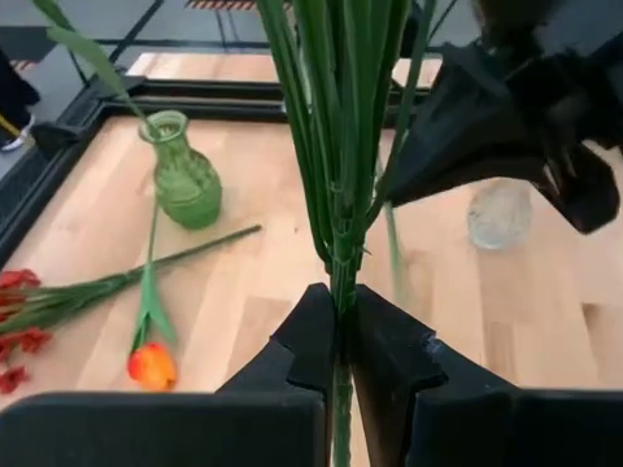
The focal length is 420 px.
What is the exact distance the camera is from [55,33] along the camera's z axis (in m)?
0.287

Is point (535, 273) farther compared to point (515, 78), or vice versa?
point (535, 273)

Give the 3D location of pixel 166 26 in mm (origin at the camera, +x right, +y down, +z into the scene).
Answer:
(-917, -1309, 2628)

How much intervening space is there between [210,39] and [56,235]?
91.55 inches

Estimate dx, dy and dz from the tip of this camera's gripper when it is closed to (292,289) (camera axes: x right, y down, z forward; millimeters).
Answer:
(-27, 39, 331)

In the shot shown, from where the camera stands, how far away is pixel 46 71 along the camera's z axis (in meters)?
2.383

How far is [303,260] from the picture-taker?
46.4 centimetres

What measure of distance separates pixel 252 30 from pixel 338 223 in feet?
8.975

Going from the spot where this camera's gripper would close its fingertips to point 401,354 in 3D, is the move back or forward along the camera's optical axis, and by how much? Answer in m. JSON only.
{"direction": "back", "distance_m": 0.041}

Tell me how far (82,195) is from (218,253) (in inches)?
8.68

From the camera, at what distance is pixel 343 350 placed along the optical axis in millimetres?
101

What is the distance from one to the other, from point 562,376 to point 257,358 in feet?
1.298

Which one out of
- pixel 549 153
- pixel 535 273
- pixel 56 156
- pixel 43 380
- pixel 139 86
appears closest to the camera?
pixel 549 153

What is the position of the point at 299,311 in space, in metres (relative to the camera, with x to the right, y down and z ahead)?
(-0.003, 0.016, 0.086)

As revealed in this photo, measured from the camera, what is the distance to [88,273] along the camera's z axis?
46.6cm

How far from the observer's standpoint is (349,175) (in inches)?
3.55

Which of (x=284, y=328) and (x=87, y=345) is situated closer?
(x=284, y=328)

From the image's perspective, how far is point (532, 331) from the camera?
0.400 meters

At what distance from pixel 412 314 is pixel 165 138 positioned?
0.983 feet

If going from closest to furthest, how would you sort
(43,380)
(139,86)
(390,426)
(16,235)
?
(390,426)
(43,380)
(16,235)
(139,86)

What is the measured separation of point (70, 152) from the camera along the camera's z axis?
576mm

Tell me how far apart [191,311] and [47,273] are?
0.186 meters

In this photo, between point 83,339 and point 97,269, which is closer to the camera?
point 83,339

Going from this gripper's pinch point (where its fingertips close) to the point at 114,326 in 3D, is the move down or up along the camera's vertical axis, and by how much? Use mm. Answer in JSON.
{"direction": "down", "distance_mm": 75}

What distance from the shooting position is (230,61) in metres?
0.721

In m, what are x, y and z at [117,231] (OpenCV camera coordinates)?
(-0.236, -0.002, 0.502)

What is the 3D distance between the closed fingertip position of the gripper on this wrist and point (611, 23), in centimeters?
15.9
